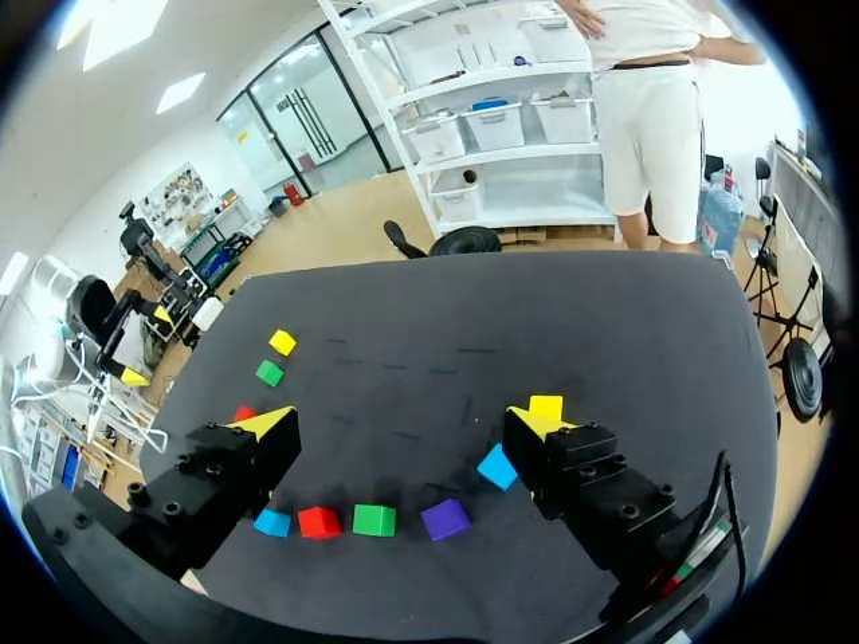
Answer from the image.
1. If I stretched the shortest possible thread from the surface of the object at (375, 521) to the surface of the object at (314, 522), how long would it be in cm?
3.0 centimetres
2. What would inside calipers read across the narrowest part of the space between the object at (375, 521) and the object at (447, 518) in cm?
3.5 centimetres
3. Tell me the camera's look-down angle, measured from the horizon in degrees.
46 deg
